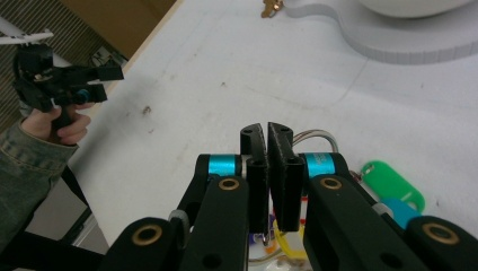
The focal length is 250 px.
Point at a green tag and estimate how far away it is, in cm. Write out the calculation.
Pixel: (386, 182)
Opposite edges: (385, 198), (403, 177)
Apparent span = √((403 − 385)² + (198 − 177)²) = 28 px
True span ≈ 1.9 cm
Distance = focal length × true span ÷ apparent span = 250 × 1.9 ÷ 28 = 17.0 cm
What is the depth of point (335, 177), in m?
0.073
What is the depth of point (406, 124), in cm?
19.9
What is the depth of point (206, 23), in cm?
45.4
